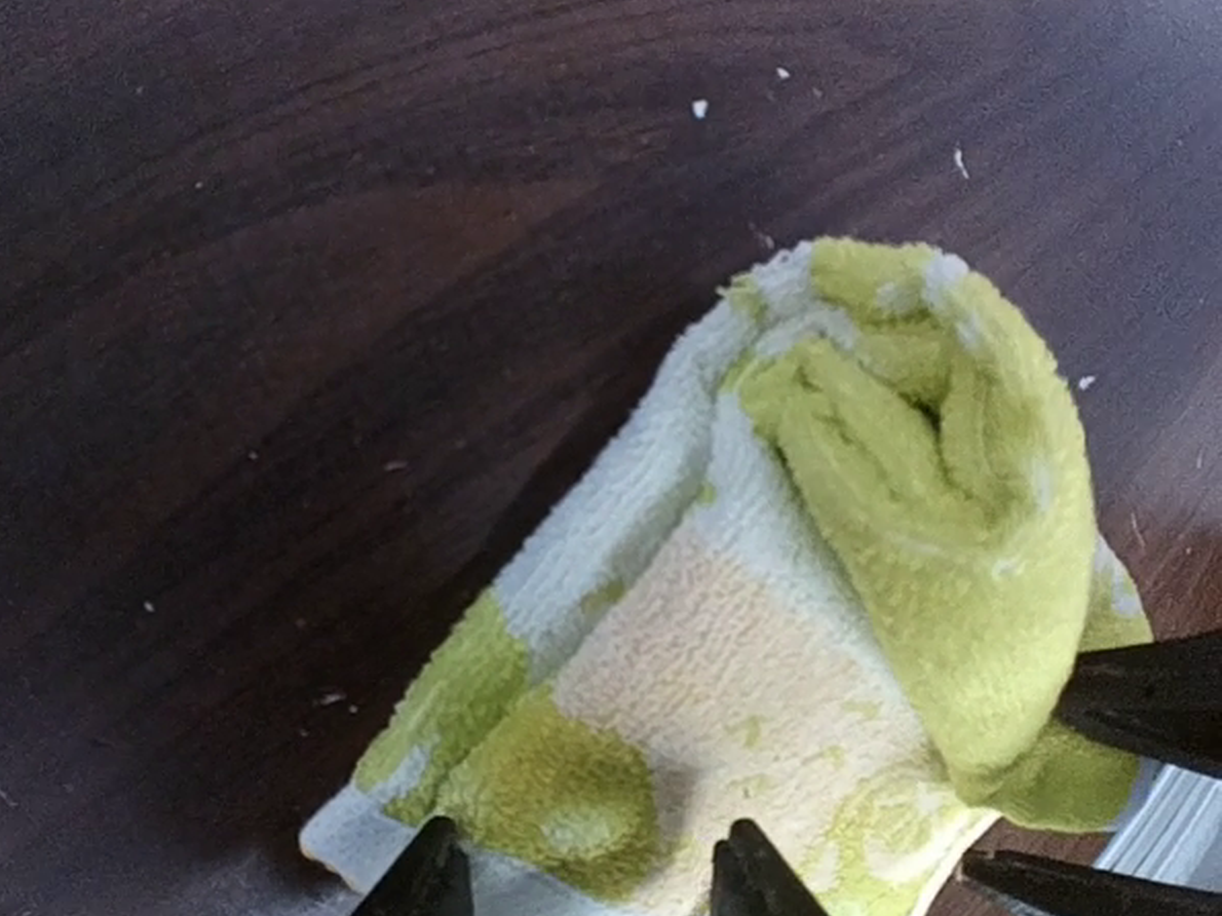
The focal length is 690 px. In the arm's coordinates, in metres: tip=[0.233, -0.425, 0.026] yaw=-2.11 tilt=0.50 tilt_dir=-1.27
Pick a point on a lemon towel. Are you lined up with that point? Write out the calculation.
Lemon towel: at (804, 613)
Where the gripper would land: (588, 852)
Error right in the picture ≈ 0.031 m
Error up in the picture ≈ 0.036 m
Picture right, in the arm's axes = (cos(yaw), sin(yaw)) = (cos(-2.11), sin(-2.11)) = (-0.513, -0.858)
Picture up, in the arm's axes = (-sin(yaw), cos(yaw)) = (0.858, -0.513)
Move = error right · picture right + error up · picture up = 0.031 · (-0.513, -0.858) + 0.036 · (0.858, -0.513) = (0.015, -0.045) m
Target = tip + move = (0.233, -0.425) + (0.015, -0.045) = (0.248, -0.470) m
Length of the move = √(0.015² + (-0.045)²) = 0.047 m
Lined up (within 0.02 m)? 0.047 ≥ 0.02, so no
